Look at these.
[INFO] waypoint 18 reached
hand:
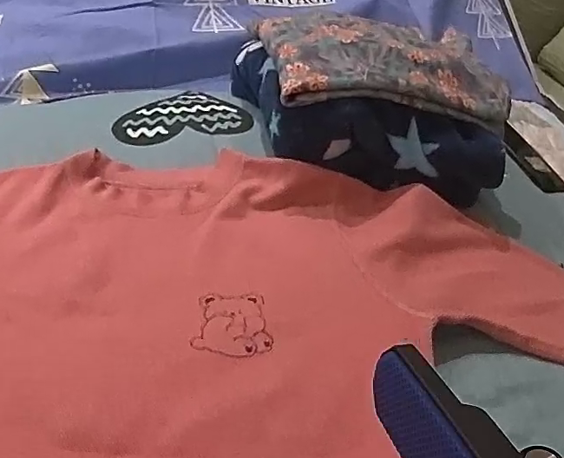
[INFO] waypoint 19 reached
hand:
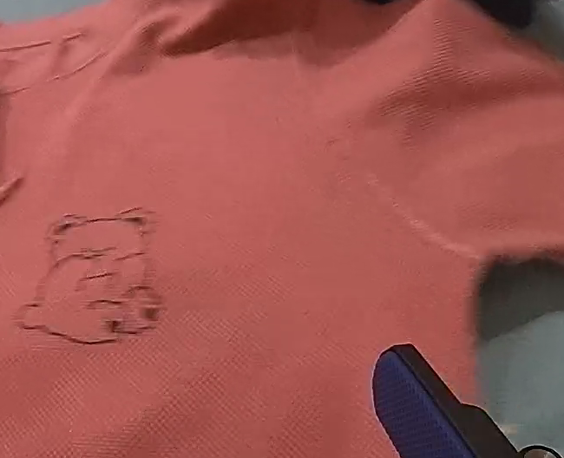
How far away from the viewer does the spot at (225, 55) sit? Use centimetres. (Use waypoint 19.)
24

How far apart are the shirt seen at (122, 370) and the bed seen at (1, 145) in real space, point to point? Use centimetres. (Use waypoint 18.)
30

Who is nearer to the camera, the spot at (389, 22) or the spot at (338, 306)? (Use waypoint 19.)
spot at (338, 306)

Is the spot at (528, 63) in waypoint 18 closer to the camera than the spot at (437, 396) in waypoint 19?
No.

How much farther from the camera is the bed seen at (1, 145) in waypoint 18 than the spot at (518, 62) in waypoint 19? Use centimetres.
23

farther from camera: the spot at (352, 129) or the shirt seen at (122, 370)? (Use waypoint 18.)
spot at (352, 129)

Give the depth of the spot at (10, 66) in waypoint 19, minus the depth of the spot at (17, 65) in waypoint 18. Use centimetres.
-47

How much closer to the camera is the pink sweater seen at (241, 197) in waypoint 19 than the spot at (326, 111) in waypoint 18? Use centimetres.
22

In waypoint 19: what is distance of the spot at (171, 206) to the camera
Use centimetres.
19

